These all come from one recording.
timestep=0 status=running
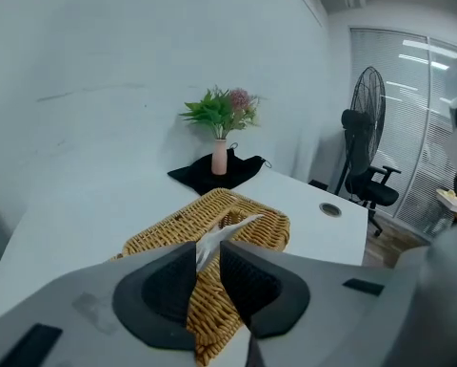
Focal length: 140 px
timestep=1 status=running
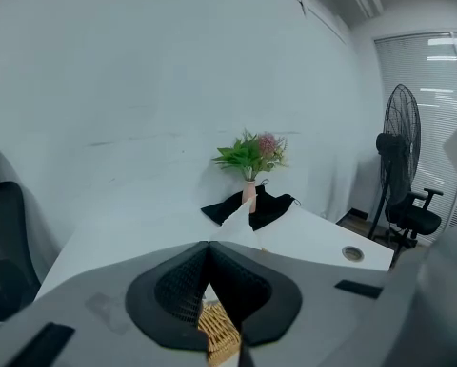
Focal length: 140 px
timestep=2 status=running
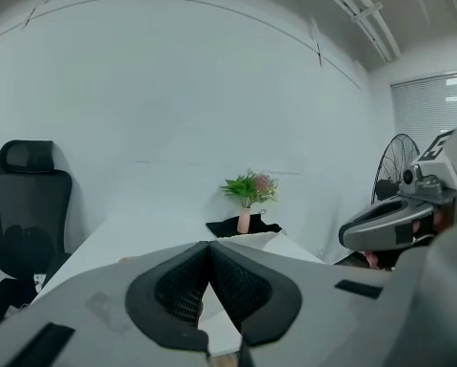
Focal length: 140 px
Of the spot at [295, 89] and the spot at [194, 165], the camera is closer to the spot at [194, 165].
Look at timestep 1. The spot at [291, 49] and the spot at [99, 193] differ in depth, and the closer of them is the spot at [99, 193].
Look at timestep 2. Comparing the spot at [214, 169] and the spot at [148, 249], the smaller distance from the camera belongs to the spot at [148, 249].
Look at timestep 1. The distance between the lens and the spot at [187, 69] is 41.4 centimeters.
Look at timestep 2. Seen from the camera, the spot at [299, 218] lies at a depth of 102.9 centimeters.
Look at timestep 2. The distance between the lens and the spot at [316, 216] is 111.5 centimeters.
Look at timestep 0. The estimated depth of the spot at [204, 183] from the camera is 42.5 centimeters.
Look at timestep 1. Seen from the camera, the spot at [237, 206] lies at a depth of 57.6 centimeters.
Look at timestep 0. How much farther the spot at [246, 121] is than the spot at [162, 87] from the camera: 12.9 centimeters.
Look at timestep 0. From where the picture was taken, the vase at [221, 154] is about 50.0 centimeters away.
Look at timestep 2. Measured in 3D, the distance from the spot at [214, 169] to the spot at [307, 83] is 97.5 centimeters.
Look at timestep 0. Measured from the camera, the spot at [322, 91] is 142.2 centimeters away.
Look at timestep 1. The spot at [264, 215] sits 53.7 centimeters from the camera.
